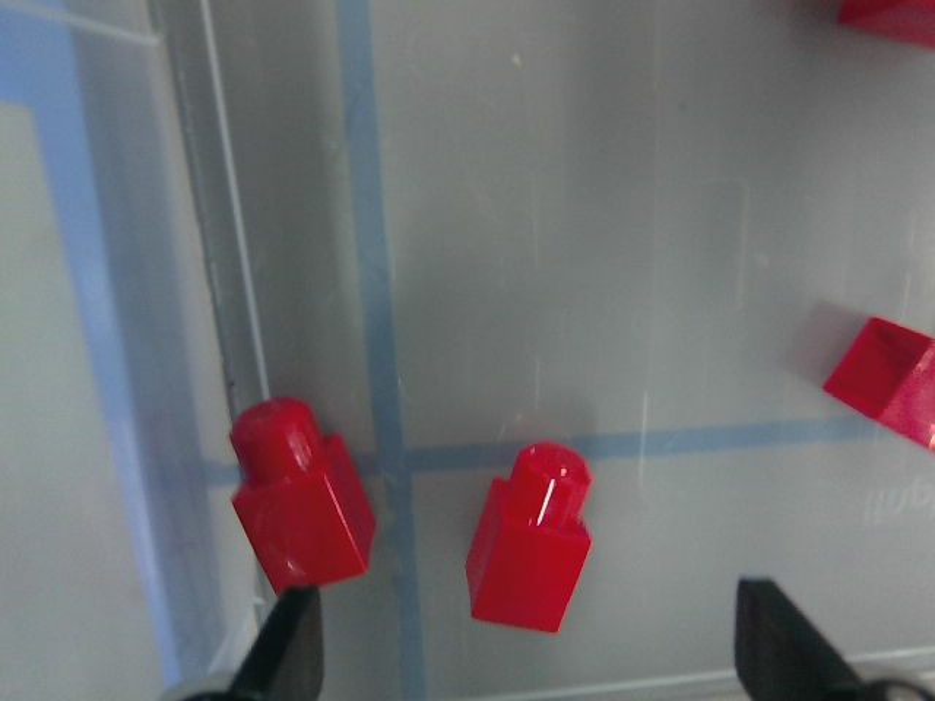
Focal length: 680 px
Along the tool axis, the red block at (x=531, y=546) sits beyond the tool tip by 2.1in.
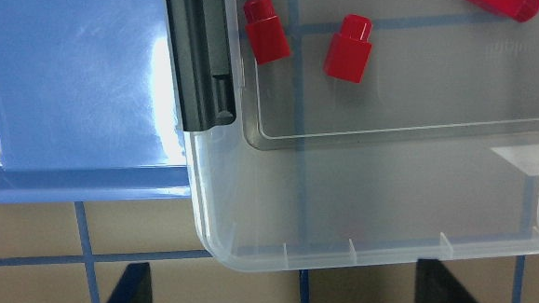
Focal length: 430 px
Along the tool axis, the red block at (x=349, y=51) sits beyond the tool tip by 9.0in.
